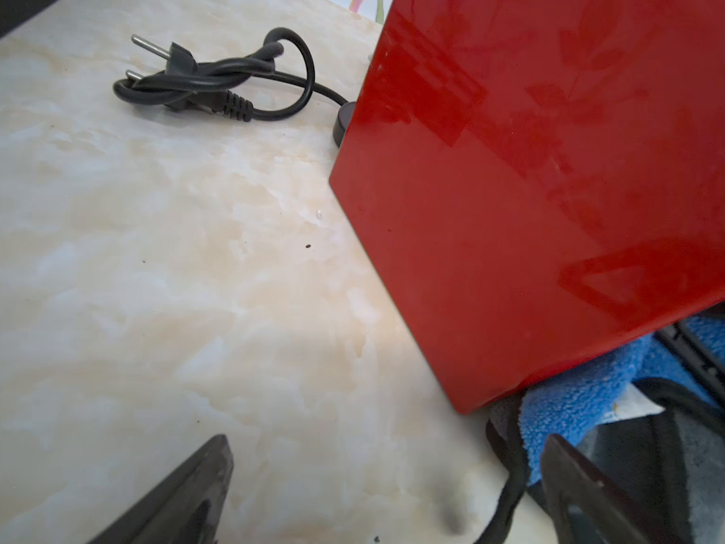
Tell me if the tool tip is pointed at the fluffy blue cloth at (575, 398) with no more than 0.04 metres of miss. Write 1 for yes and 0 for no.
0

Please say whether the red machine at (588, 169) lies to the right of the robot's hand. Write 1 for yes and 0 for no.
1

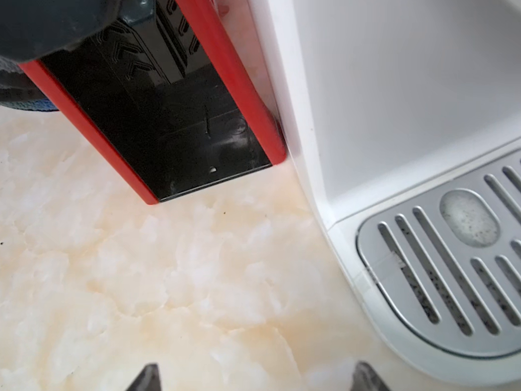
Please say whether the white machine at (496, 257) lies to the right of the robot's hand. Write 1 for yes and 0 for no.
1

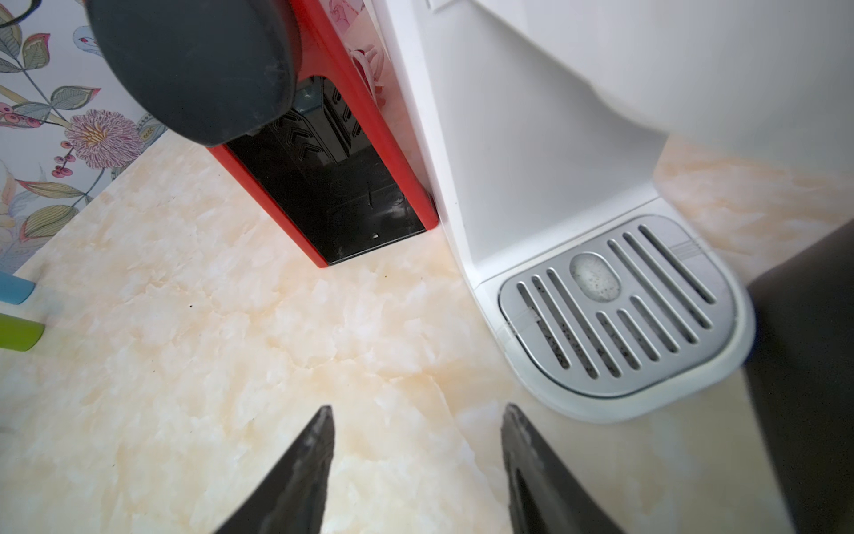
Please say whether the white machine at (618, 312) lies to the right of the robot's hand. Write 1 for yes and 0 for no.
1

